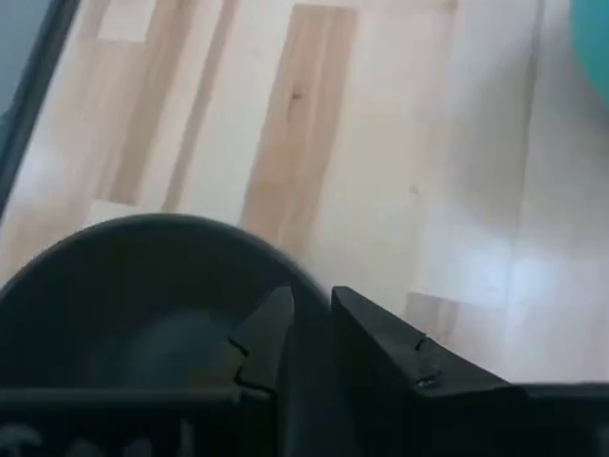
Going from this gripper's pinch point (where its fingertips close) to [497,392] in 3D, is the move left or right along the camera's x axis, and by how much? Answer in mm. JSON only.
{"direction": "right", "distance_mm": 18}

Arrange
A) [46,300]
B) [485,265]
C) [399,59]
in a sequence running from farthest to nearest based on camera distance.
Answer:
[399,59]
[485,265]
[46,300]

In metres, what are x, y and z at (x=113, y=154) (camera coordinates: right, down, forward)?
(-0.110, -0.043, 0.229)

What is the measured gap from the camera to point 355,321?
0.277 feet

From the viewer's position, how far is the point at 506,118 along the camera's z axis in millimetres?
216

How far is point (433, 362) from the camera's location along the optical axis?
68mm

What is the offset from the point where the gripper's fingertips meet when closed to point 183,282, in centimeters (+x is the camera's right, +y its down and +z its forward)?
(-5.0, 0.2, 5.1)

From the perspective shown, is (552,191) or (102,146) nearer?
(552,191)

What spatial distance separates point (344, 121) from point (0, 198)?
0.205m

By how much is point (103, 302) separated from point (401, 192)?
0.147m

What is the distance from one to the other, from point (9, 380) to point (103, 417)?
0.150 metres

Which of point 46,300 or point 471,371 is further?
point 46,300

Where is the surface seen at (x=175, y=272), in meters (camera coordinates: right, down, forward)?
(-0.050, 0.017, 0.158)

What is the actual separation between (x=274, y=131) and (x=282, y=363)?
0.574ft

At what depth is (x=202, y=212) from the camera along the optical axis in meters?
0.217

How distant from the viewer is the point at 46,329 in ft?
0.490

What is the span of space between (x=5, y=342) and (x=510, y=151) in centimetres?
23.6

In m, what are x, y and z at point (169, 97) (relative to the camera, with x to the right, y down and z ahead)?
(-0.079, -0.077, 0.235)

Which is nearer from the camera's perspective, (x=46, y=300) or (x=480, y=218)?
(x=46, y=300)

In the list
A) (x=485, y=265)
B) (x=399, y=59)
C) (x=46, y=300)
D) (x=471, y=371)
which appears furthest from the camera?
(x=399, y=59)

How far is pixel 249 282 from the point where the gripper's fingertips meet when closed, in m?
0.049

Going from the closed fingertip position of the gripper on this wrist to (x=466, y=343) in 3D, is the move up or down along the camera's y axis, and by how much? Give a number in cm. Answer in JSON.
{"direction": "down", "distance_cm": 3.3}

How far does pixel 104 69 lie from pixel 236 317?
0.182 meters

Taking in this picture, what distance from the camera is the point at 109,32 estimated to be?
249mm

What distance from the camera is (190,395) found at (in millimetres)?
34

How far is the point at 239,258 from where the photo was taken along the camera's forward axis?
0.484 ft

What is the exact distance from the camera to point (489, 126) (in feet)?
0.707
